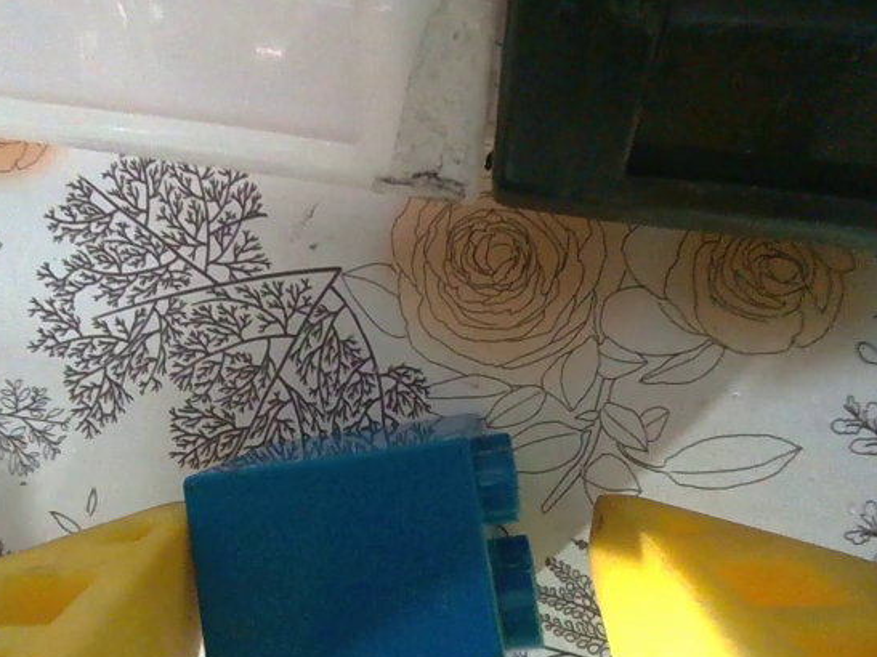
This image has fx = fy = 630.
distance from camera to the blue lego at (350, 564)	77 mm
